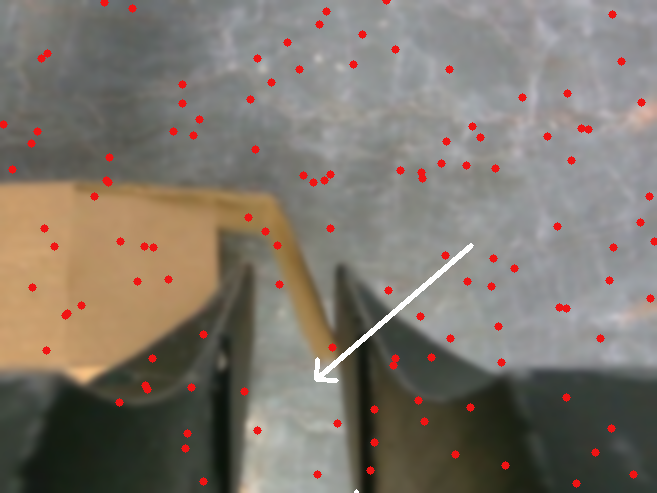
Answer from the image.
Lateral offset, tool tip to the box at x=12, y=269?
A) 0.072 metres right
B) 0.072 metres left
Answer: B
